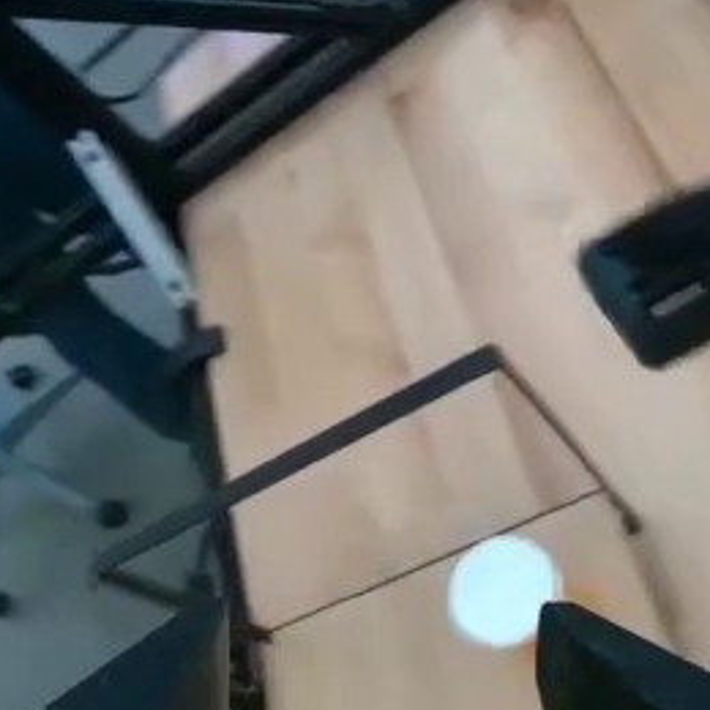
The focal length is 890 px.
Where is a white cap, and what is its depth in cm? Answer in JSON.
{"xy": [509, 572], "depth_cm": 35.3}
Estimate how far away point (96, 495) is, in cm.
195.5
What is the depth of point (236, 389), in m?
0.64
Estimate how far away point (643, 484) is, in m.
0.45
